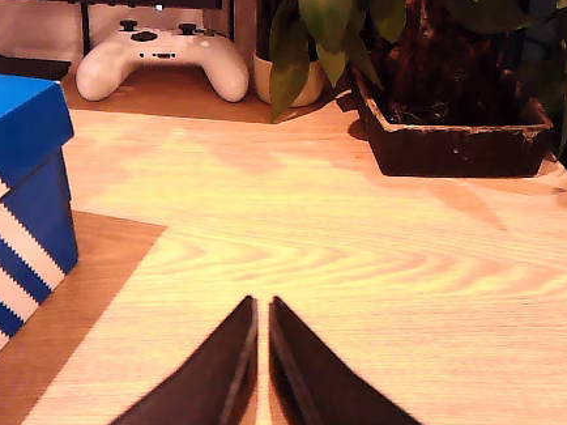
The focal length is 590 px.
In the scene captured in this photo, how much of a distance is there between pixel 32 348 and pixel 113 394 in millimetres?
53

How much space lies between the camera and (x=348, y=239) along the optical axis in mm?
383

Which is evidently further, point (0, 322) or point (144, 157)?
point (144, 157)

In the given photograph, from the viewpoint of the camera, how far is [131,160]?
45.5cm

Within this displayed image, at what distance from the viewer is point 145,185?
42.7 cm

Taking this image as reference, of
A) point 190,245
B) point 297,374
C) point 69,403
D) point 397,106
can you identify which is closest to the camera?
point 297,374

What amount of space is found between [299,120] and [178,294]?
0.240m

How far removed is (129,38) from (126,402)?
0.381 meters

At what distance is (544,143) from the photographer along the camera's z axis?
0.443 m

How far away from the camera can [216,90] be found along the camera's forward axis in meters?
0.558

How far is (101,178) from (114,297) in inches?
5.16

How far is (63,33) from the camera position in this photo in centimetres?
59.7

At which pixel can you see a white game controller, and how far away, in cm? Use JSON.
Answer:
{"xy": [163, 62], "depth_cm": 55.8}

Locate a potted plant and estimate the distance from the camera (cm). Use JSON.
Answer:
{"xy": [442, 29], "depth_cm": 43.9}

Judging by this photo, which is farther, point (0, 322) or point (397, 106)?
point (397, 106)

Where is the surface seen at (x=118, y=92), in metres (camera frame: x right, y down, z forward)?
(-0.159, -0.116, 0.560)

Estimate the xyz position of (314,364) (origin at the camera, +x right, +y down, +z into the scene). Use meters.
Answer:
(0.005, 0.025, 0.098)

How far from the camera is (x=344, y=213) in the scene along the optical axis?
1.339ft

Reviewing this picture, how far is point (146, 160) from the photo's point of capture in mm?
456
